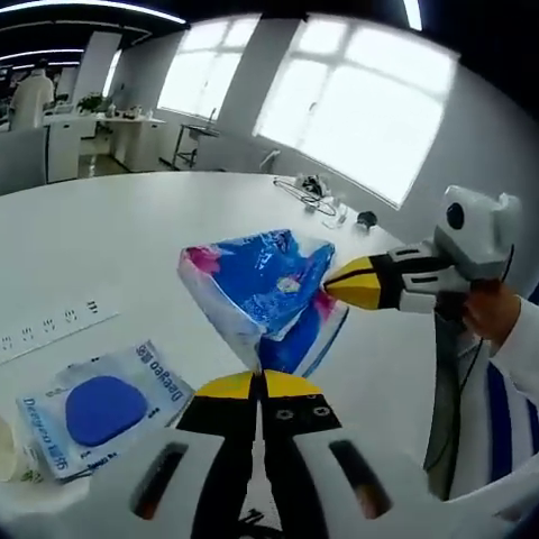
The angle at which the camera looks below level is 32 deg.
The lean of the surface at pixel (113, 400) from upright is 86 deg.
